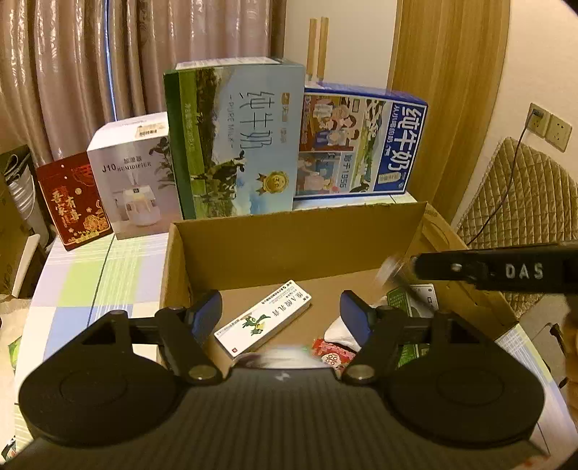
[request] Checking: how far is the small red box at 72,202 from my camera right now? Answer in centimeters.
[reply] The depth is 35.0cm.
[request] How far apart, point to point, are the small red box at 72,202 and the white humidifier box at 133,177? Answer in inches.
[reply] Around 5.2in, point to point.
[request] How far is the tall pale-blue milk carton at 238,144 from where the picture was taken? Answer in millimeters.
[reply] Estimated at 389mm.
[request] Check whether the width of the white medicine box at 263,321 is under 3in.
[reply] yes
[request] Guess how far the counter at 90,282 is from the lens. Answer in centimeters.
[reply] The depth is 34.7cm.
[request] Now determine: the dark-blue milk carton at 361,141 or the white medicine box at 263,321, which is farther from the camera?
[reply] I'd go with the dark-blue milk carton.
